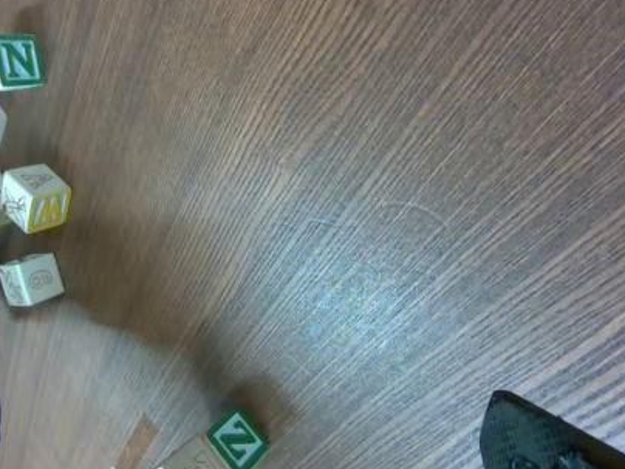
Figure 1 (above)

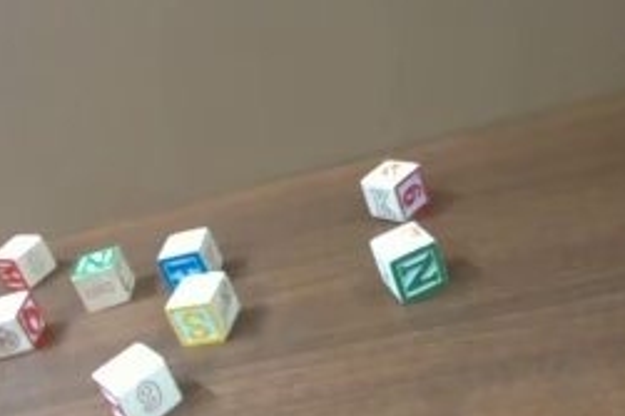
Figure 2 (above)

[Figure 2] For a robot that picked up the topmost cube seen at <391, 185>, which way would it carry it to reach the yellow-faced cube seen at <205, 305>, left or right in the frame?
left

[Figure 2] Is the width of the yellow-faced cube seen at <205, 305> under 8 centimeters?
yes

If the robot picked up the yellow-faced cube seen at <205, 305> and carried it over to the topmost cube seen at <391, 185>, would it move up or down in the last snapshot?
up

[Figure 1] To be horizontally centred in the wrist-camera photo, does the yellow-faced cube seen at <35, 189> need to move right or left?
right

